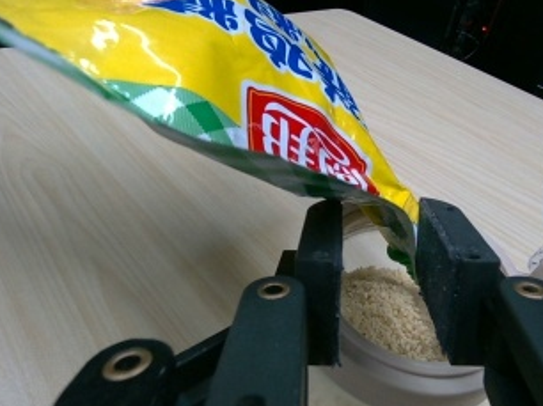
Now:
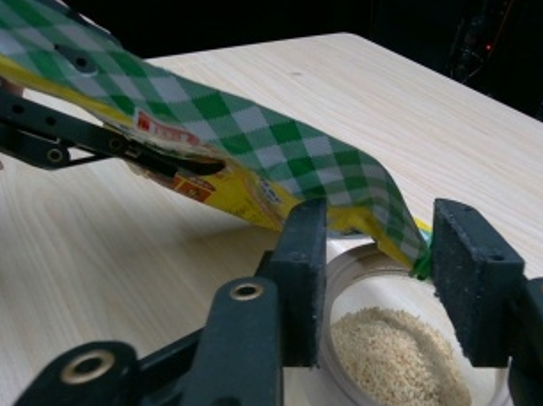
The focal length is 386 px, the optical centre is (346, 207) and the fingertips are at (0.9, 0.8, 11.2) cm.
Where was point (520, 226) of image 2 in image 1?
[516, 196]
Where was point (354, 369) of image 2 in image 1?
[351, 323]
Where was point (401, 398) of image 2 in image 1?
[398, 350]
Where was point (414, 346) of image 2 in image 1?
[410, 300]
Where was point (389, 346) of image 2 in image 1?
[385, 300]
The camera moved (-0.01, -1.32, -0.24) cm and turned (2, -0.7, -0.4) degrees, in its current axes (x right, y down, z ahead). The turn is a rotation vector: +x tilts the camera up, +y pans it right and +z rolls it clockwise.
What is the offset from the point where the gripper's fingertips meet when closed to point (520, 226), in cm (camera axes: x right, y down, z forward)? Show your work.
Match in image 1: (516, 196)
Lens distortion: small
Corrected for the turn = (516, 196) rotated by (-2, 0.7, 0.4) degrees = (522, 211)
Parallax in y = 211 - 226 = -15 px
Pixels from centre = 211 - 207 = 4 px
Depth = (focal length * move down - pixels from centre * move ahead) / parallax = (386 * (-1.32) - 4 * (-0.24)) / (-15) = (-509.52 - (-0.96)) / (-15) = -508.56 / (-15) = 33.9 cm
Right of the camera = (x - centre x) * depth / focal length = (520 - 346) * 33.9 / 386 = 15.3 cm
Down from the camera = (y - centre y) * depth / focal length = (226 - 207) * 33.9 / 386 = 1.7 cm
Offset = (right, down, depth) - fingertips = (15.3, 1.7, 33.9) - (0.9, 0.8, 11.2) = (14.4, 0.9, 22.7) cm
Between the fingers? no
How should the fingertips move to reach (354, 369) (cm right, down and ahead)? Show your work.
Match in image 1: (351, 323)
Lens distortion: small
Corrected for the turn = (351, 323) rotated by (-2, 0.7, 0.4) degrees = (355, 338)
Parallax in y = 338 - 369 = -31 px
Pixels from centre = 338 - 207 = 131 px
Depth = (focal length * move down - pixels from centre * move ahead) / parallax = (386 * (-1.32) - 131 * (-0.24)) / (-31) = (-509.52 - (-31.44)) / (-31) = -478.08 / (-31) = 15.4 cm
Right of the camera = (x - centre x) * depth / focal length = (354 - 346) * 15.4 / 386 = 0.3 cm
Down from the camera = (y - centre y) * depth / focal length = (369 - 207) * 15.4 / 386 = 6.5 cm
Offset = (right, down, depth) - fingertips = (0.3, 6.5, 15.4) - (0.9, 0.8, 11.2) = (-0.6, 5.7, 4.2) cm
Between the fingers? no
